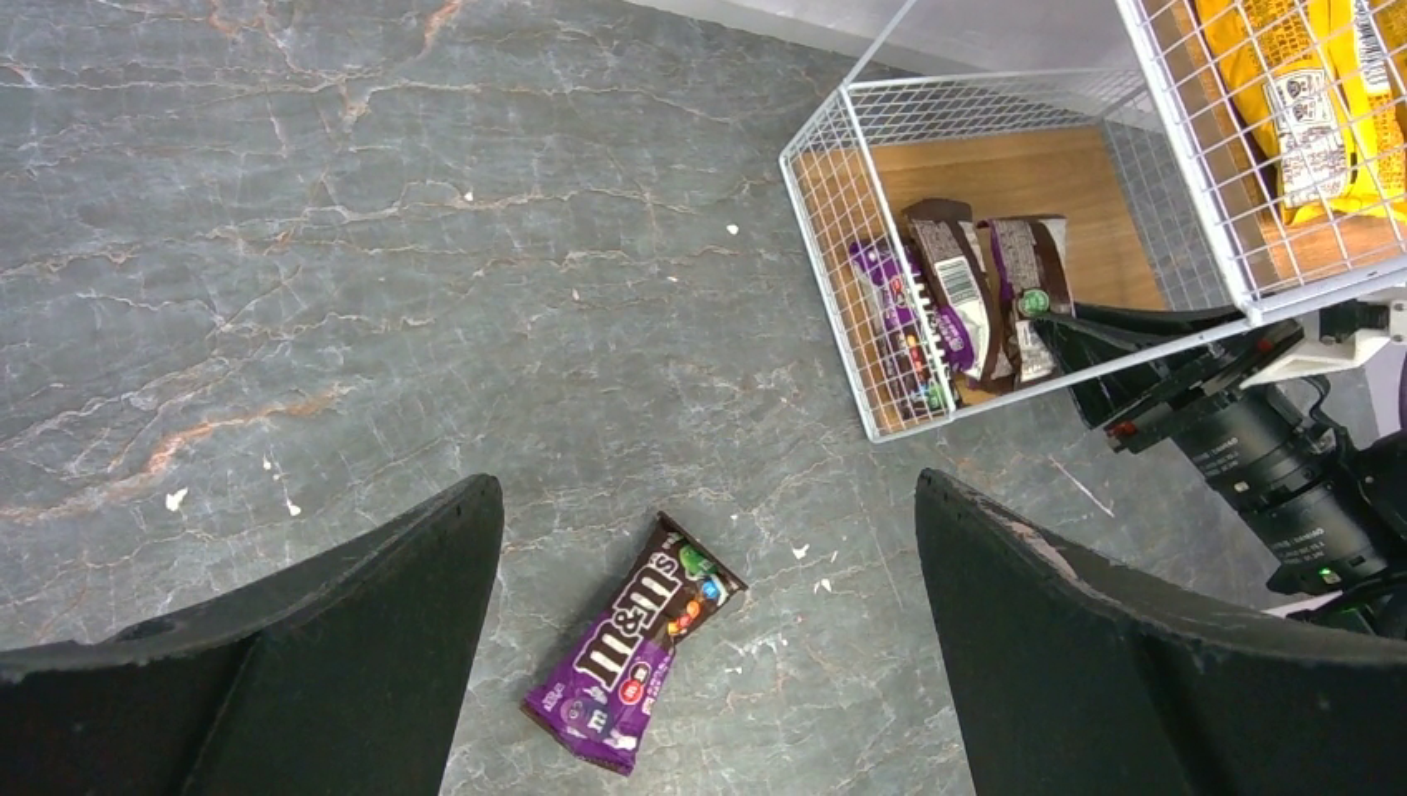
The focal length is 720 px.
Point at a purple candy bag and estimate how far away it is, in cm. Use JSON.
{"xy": [593, 703], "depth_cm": 34.2}
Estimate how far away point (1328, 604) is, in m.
0.354
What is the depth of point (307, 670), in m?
0.078
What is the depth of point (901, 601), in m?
0.441
